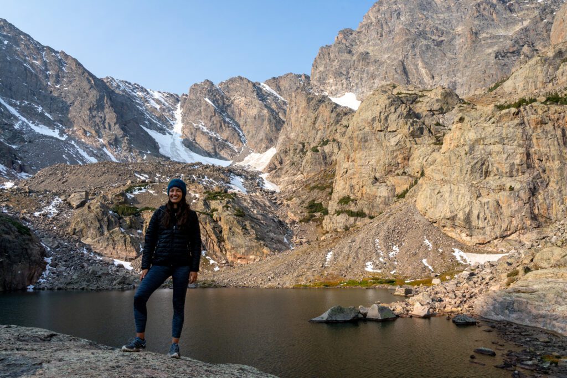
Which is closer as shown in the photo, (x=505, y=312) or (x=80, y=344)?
(x=80, y=344)

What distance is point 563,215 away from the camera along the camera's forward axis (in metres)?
79.1

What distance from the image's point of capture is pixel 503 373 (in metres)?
19.8

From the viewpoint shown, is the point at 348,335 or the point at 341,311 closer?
the point at 348,335

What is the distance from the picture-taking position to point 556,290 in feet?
105

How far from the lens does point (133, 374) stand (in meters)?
7.66

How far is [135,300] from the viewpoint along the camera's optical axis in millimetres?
10203

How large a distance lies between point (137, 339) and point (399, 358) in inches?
739

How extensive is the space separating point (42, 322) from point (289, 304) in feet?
101

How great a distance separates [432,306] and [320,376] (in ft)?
79.9

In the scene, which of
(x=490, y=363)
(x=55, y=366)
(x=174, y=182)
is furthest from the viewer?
(x=490, y=363)

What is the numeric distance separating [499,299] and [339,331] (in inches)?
669

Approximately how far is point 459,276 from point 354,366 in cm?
4115

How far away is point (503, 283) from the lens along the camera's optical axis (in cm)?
4003

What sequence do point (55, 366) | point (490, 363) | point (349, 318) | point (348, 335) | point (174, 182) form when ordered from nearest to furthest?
point (55, 366)
point (174, 182)
point (490, 363)
point (348, 335)
point (349, 318)

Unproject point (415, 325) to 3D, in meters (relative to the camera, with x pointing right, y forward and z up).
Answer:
(12.53, 33.50, -12.95)

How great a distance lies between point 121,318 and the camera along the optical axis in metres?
41.6

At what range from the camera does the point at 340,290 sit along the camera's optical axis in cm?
7212

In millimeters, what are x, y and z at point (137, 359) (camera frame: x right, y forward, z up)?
(-3786, 9086, -4415)

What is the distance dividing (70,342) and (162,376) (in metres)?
7.14

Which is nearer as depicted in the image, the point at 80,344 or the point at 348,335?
the point at 80,344

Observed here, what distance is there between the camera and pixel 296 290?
247 ft

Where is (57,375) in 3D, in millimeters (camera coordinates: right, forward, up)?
(-4522, 7027, -3725)
